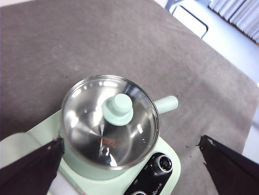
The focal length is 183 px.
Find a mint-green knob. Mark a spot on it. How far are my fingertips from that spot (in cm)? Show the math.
Where the fingertips would meet: pixel (134, 141), depth ≈ 12.3 cm
Mint-green knob: pixel (118, 109), depth ≈ 25.7 cm
Ahead = object depth - fingertip depth = 25.7 - 12.3 = 13.4 cm
Right of the fingertips ≈ -2.1 cm
Down from the fingertips ≈ -1.3 cm
Straight-line distance = √(ahead² + right² + down²) = √(13.4² + (-2.1)² + (-1.3)²) = 13.6 cm
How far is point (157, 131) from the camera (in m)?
0.302
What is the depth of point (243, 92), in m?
0.701
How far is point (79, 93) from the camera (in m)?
0.290
